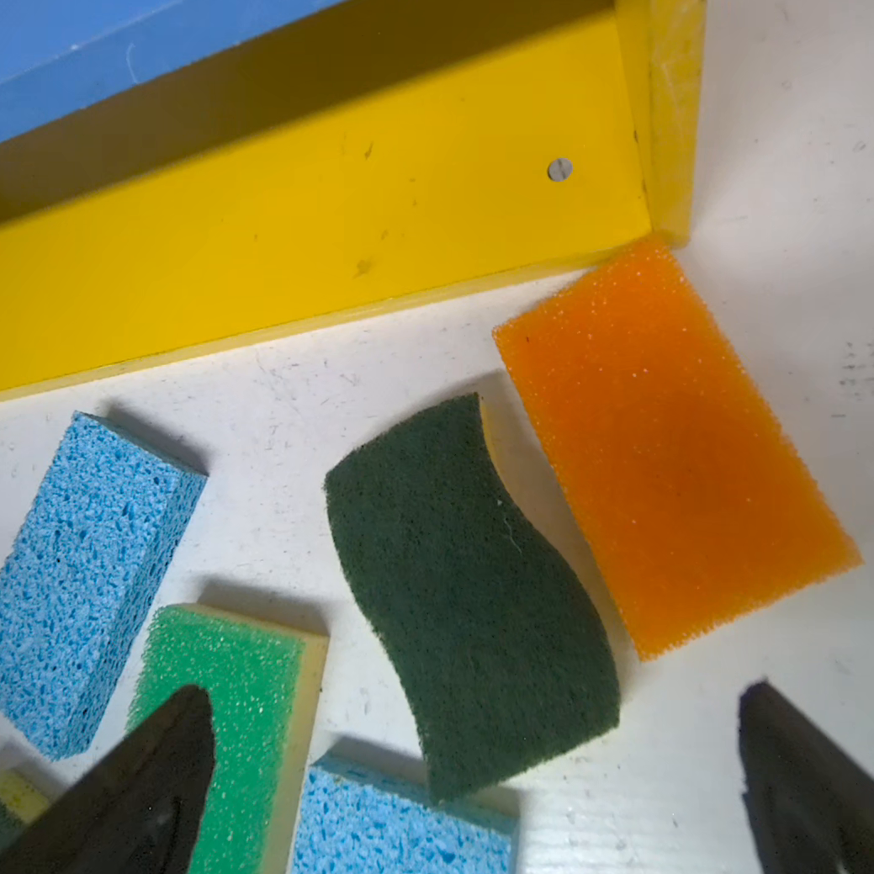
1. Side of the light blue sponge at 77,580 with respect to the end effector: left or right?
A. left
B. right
A
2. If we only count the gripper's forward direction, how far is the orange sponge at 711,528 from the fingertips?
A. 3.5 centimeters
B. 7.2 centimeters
B
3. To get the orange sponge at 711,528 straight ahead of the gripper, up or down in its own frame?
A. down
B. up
A
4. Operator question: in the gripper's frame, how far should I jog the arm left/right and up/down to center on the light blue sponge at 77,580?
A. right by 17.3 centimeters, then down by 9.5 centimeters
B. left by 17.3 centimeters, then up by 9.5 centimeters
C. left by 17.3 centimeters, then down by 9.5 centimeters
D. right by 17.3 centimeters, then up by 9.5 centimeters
C
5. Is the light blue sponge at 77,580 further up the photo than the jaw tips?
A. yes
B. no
A
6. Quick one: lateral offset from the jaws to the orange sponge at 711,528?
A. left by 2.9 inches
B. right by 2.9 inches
B
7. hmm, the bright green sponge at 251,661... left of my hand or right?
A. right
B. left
B
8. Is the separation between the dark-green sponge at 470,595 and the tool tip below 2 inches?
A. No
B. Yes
A
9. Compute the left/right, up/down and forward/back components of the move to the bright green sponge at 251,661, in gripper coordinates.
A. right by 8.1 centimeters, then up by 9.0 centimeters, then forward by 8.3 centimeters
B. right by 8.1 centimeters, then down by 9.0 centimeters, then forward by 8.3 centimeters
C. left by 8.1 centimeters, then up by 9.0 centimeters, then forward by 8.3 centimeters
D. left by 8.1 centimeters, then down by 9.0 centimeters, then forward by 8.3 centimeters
D
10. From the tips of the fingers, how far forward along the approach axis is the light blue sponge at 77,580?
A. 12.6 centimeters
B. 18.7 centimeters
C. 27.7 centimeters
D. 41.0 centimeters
A
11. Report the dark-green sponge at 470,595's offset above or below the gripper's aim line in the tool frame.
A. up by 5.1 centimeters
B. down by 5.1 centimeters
B
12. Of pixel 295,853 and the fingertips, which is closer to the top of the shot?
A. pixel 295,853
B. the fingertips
B
